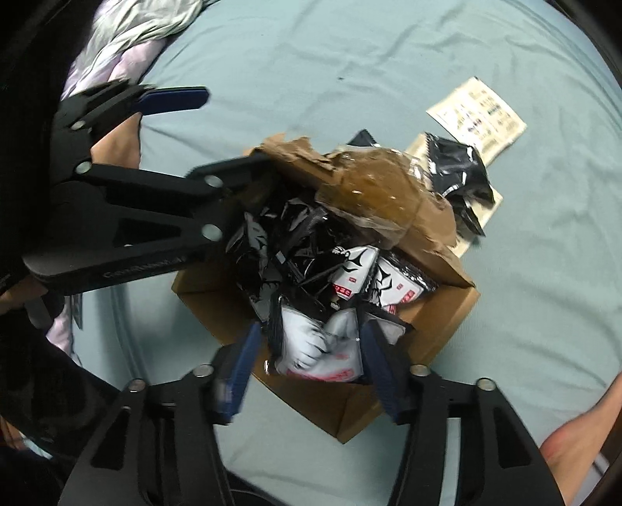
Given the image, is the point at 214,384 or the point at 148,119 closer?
the point at 214,384

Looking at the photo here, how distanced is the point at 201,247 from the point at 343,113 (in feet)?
0.592

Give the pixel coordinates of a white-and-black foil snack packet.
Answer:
(318, 350)

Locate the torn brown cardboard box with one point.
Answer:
(439,323)

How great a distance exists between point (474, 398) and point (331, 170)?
11.0 centimetres

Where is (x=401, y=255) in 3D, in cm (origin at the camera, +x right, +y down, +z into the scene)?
(5.3, -0.4, 13.9)

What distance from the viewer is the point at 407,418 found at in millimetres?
62

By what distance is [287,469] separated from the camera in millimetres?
196

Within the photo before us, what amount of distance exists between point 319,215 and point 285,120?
130 mm

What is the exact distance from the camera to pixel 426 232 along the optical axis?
0.108m

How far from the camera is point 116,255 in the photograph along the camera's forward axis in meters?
0.064

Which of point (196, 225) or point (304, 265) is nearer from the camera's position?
point (196, 225)

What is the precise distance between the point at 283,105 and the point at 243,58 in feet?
0.385

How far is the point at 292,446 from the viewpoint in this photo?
0.646 feet

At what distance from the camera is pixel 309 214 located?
0.131m

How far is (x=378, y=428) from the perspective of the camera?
17.6cm

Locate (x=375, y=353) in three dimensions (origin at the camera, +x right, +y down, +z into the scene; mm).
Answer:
(25, 36, 90)

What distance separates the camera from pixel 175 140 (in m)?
0.224

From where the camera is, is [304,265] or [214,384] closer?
[214,384]
